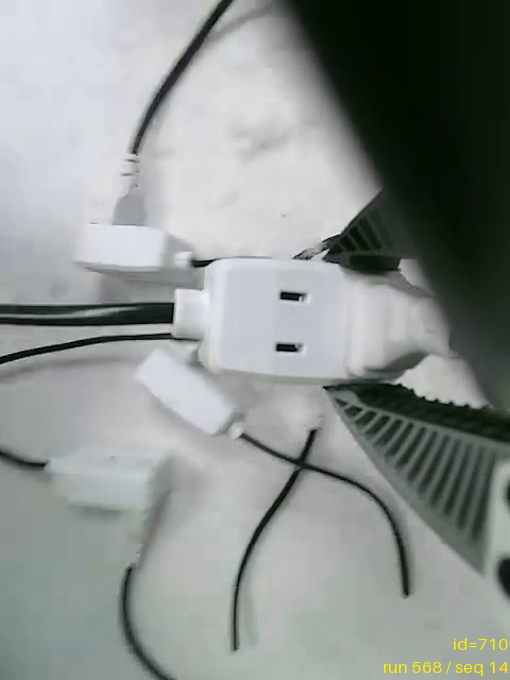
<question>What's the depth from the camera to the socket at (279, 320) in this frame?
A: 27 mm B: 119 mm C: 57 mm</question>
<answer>B: 119 mm</answer>
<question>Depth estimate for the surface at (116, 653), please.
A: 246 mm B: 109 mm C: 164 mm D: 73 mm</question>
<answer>A: 246 mm</answer>
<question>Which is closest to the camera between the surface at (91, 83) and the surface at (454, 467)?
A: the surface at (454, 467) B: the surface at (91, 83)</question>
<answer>A: the surface at (454, 467)</answer>
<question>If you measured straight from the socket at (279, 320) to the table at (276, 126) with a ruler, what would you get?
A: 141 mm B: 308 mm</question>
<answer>A: 141 mm</answer>
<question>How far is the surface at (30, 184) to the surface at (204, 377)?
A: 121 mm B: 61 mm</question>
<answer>A: 121 mm</answer>
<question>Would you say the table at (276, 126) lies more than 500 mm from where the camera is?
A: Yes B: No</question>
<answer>B: No</answer>
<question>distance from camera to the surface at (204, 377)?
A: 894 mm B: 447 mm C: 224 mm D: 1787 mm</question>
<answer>C: 224 mm</answer>
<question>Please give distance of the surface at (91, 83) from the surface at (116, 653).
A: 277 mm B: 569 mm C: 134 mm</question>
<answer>A: 277 mm</answer>
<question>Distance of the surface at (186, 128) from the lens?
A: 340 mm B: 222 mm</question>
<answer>B: 222 mm</answer>
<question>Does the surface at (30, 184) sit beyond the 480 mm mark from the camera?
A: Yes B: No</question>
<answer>B: No</answer>
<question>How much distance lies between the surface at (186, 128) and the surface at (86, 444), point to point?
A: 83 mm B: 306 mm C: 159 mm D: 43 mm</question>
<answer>C: 159 mm</answer>
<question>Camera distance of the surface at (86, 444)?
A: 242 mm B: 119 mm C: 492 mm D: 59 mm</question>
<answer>A: 242 mm</answer>
